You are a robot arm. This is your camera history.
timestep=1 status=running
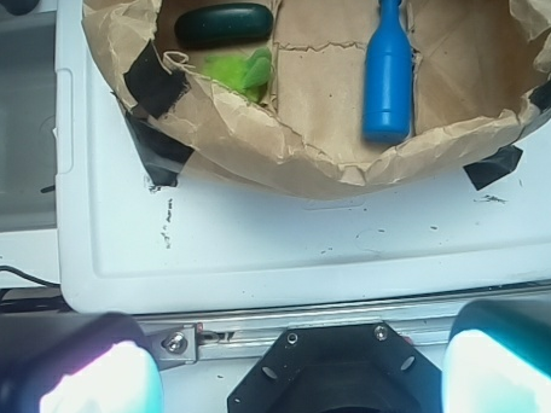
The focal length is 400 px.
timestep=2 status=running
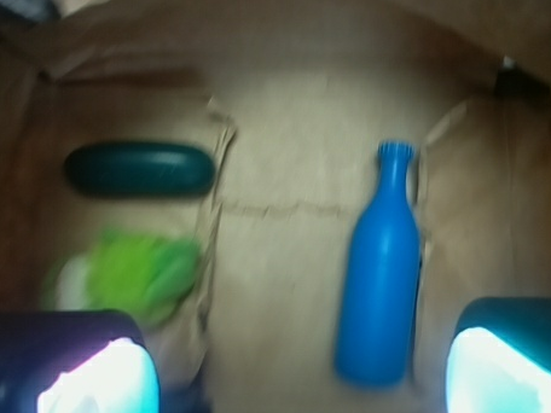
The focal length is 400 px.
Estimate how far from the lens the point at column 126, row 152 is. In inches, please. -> 7.2 in
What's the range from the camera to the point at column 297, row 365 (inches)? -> 7.6 in
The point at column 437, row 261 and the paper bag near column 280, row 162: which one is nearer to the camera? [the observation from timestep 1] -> the paper bag near column 280, row 162
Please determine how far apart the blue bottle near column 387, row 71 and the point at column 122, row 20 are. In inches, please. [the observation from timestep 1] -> 6.7 in
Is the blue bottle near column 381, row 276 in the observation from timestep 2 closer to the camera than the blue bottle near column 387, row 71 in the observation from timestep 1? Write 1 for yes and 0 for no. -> 1
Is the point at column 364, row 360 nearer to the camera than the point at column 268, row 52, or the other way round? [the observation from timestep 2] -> the point at column 364, row 360
